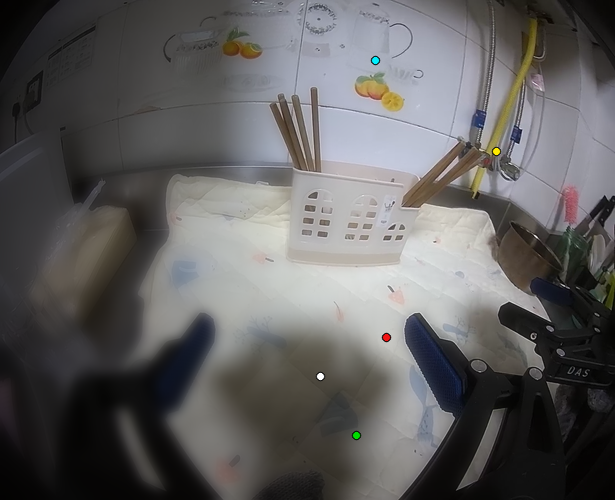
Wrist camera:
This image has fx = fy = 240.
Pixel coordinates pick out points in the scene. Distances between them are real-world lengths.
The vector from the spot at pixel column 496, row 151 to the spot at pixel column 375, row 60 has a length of 14 inches.
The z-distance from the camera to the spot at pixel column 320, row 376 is 8 inches.
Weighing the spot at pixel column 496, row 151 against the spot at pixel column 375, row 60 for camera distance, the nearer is the spot at pixel column 375, row 60.
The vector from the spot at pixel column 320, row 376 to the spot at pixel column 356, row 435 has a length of 3 inches.
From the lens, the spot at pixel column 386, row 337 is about 10 inches away.
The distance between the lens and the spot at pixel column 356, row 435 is 6 inches.
